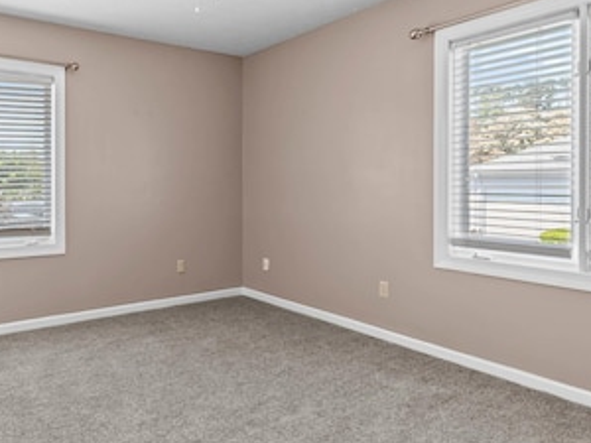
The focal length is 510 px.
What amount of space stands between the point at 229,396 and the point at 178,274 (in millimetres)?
2276

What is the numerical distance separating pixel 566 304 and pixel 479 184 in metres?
0.90

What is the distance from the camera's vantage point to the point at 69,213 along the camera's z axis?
13.7 ft

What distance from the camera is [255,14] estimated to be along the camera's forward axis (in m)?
4.25

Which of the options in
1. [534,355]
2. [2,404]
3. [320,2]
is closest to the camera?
[2,404]

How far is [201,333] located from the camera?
416 cm

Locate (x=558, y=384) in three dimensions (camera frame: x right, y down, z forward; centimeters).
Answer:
(143, 94, 338)

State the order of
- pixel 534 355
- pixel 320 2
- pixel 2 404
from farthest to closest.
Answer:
pixel 320 2 > pixel 534 355 > pixel 2 404

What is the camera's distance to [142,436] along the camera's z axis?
2413 mm

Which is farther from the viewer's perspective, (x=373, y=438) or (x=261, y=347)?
(x=261, y=347)

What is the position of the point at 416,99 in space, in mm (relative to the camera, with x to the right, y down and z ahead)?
(812, -889, 4047)

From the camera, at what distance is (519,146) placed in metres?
3.59

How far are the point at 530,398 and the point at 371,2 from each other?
2.94 m

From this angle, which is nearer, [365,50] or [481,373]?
[481,373]

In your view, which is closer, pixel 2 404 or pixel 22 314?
pixel 2 404

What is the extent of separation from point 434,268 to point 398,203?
0.56 metres

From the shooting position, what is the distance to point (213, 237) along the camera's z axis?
211 inches

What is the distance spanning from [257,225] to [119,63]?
214 cm

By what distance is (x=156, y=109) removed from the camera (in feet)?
15.7

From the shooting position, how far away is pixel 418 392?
3.27 metres

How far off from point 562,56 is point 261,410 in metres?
2.65

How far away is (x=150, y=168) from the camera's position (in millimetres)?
4776

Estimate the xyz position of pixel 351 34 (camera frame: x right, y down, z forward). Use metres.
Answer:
(0.40, -1.54, 4.46)
